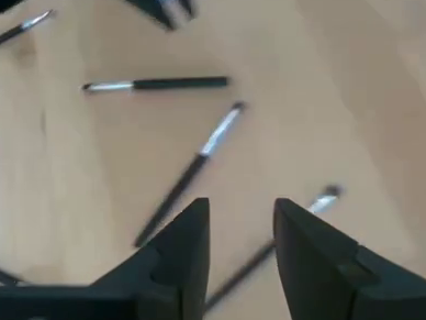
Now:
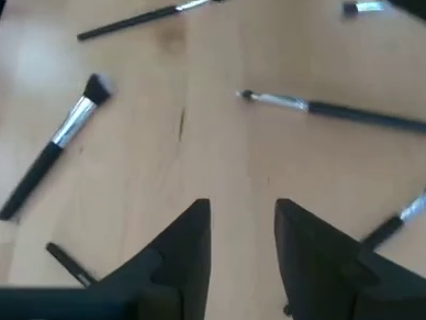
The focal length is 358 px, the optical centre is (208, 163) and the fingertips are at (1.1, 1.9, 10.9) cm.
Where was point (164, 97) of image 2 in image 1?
[25, 106]
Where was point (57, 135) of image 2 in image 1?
out of view
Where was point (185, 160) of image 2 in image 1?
[50, 155]
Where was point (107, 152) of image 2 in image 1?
out of view
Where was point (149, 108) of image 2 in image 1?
[15, 118]
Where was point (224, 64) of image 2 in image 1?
[68, 66]
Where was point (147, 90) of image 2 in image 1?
[11, 103]
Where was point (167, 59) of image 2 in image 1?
[23, 72]
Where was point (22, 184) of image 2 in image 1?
out of view
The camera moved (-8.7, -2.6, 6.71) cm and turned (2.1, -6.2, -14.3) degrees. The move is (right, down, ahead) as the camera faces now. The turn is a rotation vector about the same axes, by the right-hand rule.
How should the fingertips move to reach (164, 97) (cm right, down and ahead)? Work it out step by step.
Match in image 1: (25, 106)
Lens distortion: small
With the camera's turn undone = (25, 106) rotated by (-2.1, 6.2, 14.3) degrees = (89, 85)
Disparity in x = 89 - 164 = -75 px
Pixels from centre = 89 - 208 = -119 px
Depth = (focal length * move right - pixels from centre * move ahead) / disparity = (358 * (-8.7) - (-119) * 6.71) / (-75) = (-3114.6 - (-798.49)) / (-75) = -2316.11 / (-75) = 30.9 cm
Right of the camera = (x - centre x) * depth / focal length = (164 - 208) * 30.9 / 358 = -3.8 cm
Down from the camera = (y - centre y) * depth / focal length = (97 - 163) * 30.9 / 358 = -5.7 cm
Offset = (right, down, depth) - fingertips = (-3.8, -5.7, 30.9) - (1.1, 1.9, 10.9) = (-4.9, -7.6, 20.0) cm
Would the fingertips close on that exact spot? no
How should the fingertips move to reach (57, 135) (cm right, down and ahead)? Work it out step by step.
Match in image 1: out of view, so can't triangulate
Depth: about 30.5 cm
Right of the camera = (x - centre x) * depth / focal length = (57 - 208) * 30.5 / 358 = -12.9 cm
Down from the camera = (y - centre y) * depth / focal length = (135 - 163) * 30.5 / 358 = -2.4 cm
Offset = (right, down, depth) - fingertips = (-12.9, -2.4, 30.5) - (1.1, 1.9, 10.9) = (-14.0, -4.3, 19.6) cm
Would the fingertips close on that exact spot? no
